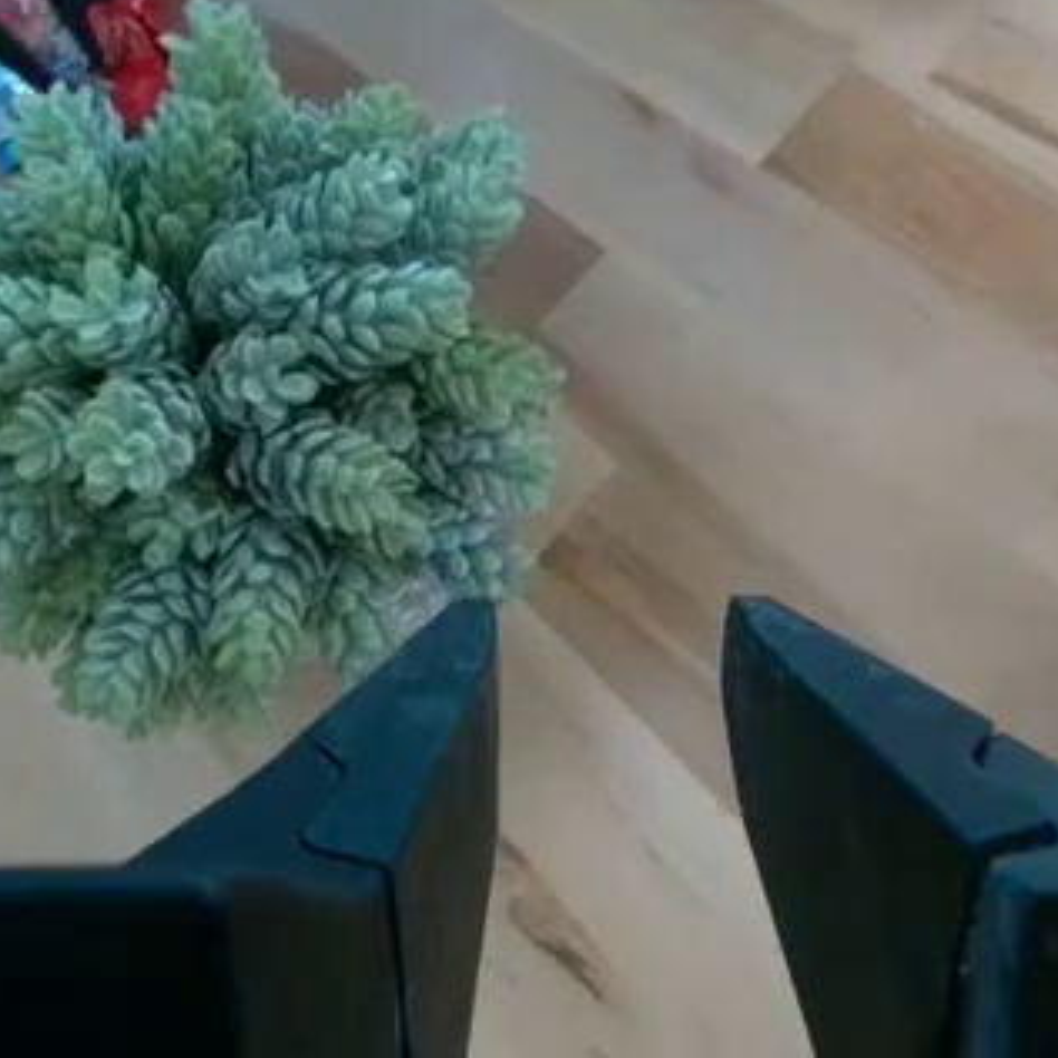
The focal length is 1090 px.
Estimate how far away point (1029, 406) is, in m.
0.26
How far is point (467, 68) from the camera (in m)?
0.36
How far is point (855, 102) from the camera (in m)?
0.30
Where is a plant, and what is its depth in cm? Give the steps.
Pixel: (229, 416)
Opposite edges: (24, 109), (415, 581)
Size in the image = sqrt((415 - 24)^2 + (581 - 109)^2) = 613 px
Physical size: about 12.0 cm
Distance from the camera = focal length * physical size / size in the image = 1090 * 12.0 / 613 = 21.3 cm
